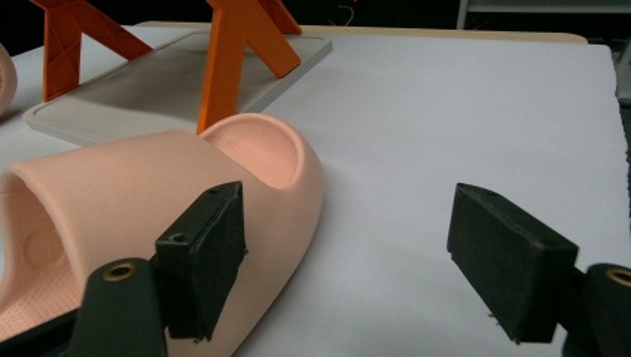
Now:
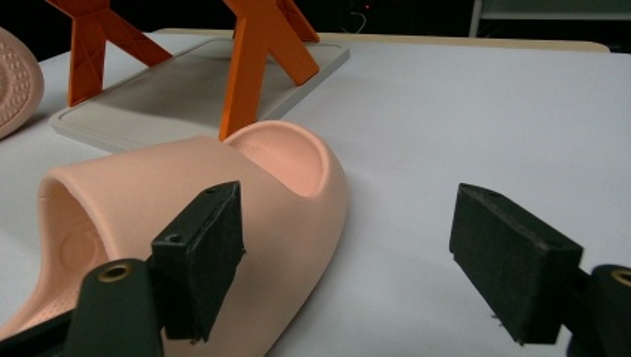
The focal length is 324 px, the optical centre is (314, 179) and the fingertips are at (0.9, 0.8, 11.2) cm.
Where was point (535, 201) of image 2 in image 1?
[516, 193]
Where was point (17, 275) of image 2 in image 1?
out of view
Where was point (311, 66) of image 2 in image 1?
[292, 58]
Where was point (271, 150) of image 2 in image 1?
[247, 144]
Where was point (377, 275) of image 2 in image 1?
[356, 267]
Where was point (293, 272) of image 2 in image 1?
[267, 263]
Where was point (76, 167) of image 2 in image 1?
[35, 162]
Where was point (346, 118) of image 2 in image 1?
[326, 110]
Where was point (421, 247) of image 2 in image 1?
[402, 240]
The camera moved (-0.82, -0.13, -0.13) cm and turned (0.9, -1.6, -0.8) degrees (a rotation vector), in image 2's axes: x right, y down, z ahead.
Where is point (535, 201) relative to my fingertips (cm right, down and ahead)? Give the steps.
Match in image 1: (516, 193)
Lens distortion: small
With the camera's turn undone = (516, 193) rotated by (-0.9, 1.6, 0.8) degrees = (529, 201)
Parallax in x = 529 − 535 = -6 px, too small to triangulate
Estimated depth ≈ 18.5 cm
Right of the camera = (x − centre x) × depth ÷ focal length = (535 − 314) × 18.5 ÷ 324 = 12.6 cm
Down from the camera = (y − centre y) × depth ÷ focal length = (201 − 179) × 18.5 ÷ 324 = 1.3 cm
Offset = (right, down, depth) − fingertips = (12.6, 1.3, 18.5) − (0.9, 0.8, 11.2) = (11.7, 0.5, 7.3) cm
Between the fingers? no
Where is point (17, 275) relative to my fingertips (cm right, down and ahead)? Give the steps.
Match in image 1: out of view, so can't triangulate
Estimated depth ≈ 19.5 cm
Right of the camera ≈ -18.1 cm
Down from the camera ≈ 5.8 cm
Offset = (right, down, depth) − fingertips = (-18.1, 5.8, 19.5) − (0.9, 0.8, 11.2) = (-19.0, 5.0, 8.3) cm
Between the fingers? no
